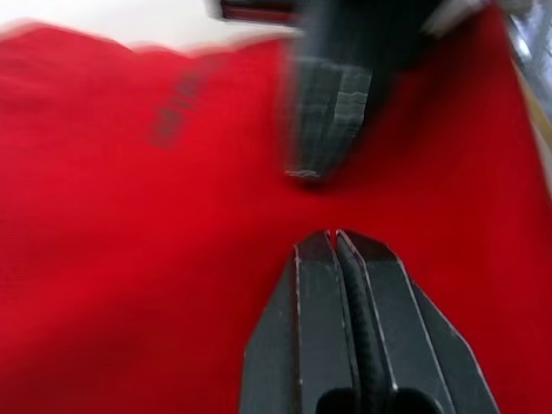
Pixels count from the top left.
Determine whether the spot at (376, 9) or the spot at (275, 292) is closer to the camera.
The spot at (275, 292).
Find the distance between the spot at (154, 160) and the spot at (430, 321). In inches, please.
3.6 inches.
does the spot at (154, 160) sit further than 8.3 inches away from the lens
No.
